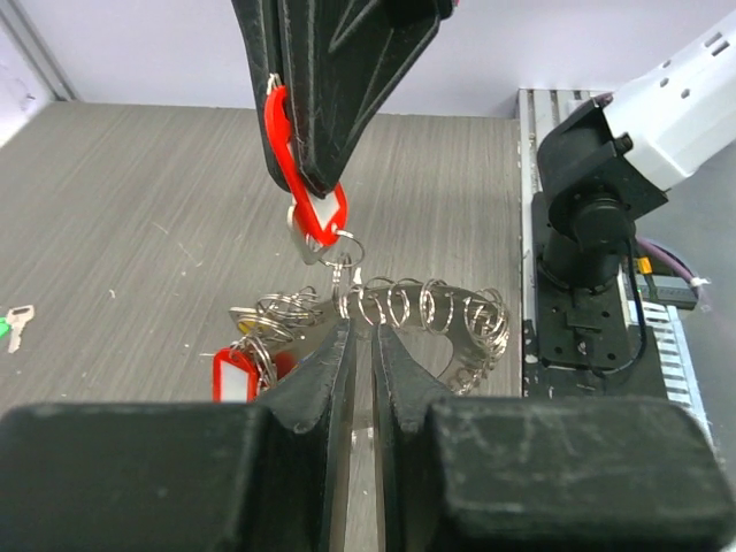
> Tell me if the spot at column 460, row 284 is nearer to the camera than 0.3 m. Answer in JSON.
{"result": false}
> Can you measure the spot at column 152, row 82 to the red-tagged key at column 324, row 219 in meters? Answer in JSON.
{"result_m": 0.706}
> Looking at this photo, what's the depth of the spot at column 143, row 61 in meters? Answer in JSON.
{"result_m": 0.670}
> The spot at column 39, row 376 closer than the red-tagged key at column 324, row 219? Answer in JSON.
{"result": false}
